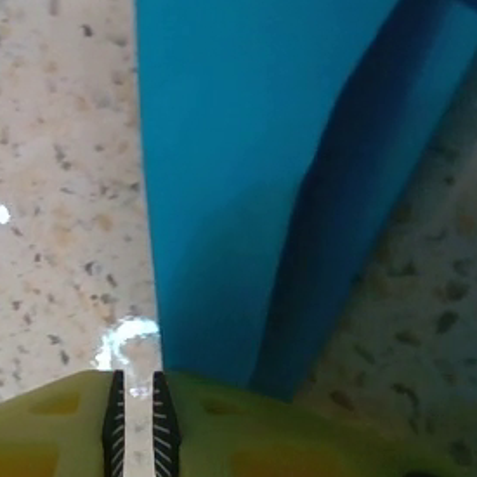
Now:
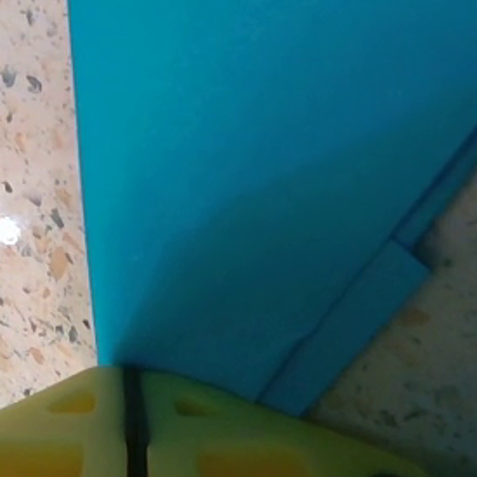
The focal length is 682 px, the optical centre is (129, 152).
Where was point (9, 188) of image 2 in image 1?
[90, 35]
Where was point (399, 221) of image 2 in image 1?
moved
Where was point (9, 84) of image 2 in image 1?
out of view
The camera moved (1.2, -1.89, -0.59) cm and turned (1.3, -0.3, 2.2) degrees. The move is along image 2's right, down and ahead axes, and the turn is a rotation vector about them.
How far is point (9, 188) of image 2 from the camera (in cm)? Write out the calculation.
Match in image 1: (90, 35)
Lens distortion: small
Without the rotation = (90, 35) rotated by (-1.3, 0.3, -2.2) degrees = (90, 52)
Parallax in y = 52 - 188 = -136 px
Pixels from centre = 52 - 152 = -100 px
Depth = (focal length * move down - pixels from centre * move ahead) / parallax = (682 * (-1.89) - (-100) * (-0.59)) / (-136) = (-1288.98 - 59) / (-136) = -1347.98 / (-136) = 9.9 cm
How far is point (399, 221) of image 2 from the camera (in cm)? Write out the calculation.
Match in image 1: it moved, so can't triangulate
Estimated depth ≈ 6.2 cm
